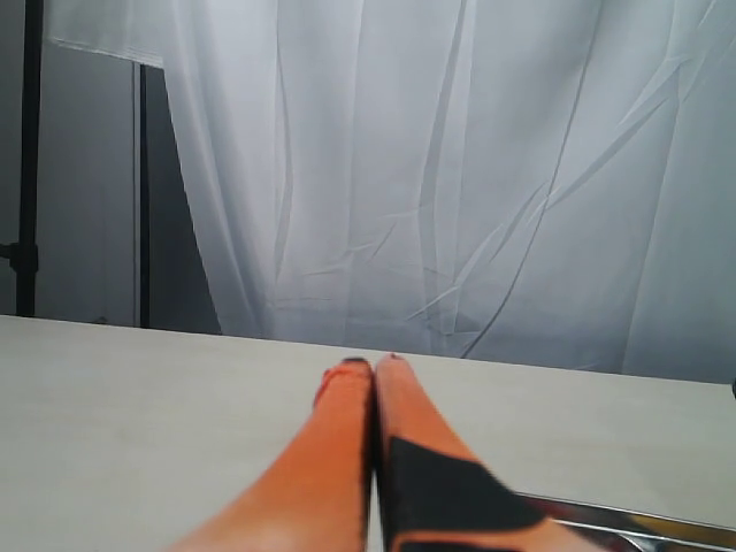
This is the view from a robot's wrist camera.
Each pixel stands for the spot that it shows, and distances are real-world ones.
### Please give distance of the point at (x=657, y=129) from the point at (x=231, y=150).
Around 555 millimetres, point to point.

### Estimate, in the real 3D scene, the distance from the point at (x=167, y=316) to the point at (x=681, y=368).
Best guess: 886 millimetres.

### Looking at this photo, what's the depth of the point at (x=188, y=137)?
Somewhere near 784 millimetres.

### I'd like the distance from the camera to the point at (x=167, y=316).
The depth is 1104 millimetres.

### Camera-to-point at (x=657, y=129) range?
It's roughly 734 millimetres from the lens.

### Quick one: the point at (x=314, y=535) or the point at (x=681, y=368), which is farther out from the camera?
The point at (x=681, y=368), I'd say.

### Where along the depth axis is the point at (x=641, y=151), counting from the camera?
Roughly 742 millimetres.

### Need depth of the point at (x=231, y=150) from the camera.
Approximately 762 millimetres.

